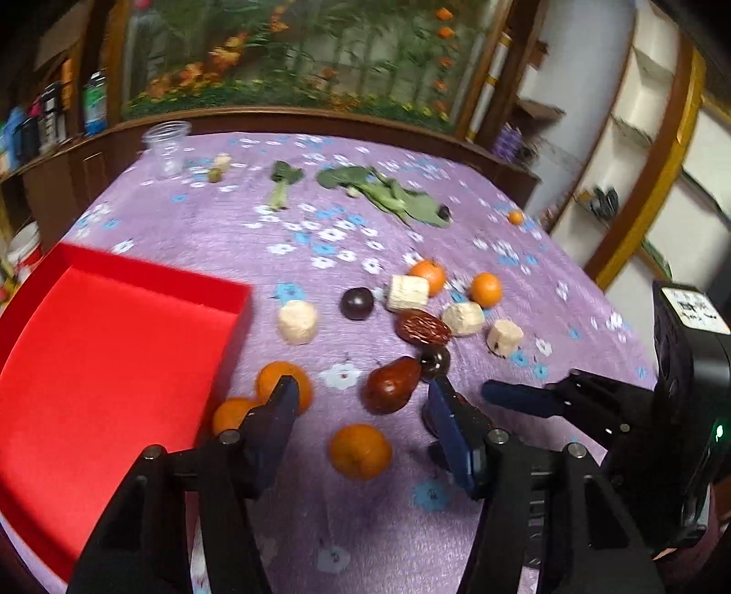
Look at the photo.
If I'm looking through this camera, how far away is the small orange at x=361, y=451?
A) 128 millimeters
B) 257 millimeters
A
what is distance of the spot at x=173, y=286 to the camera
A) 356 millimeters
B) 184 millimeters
B
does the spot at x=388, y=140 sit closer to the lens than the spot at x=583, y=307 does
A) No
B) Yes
A
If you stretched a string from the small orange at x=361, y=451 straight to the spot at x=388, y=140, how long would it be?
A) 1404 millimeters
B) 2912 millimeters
A
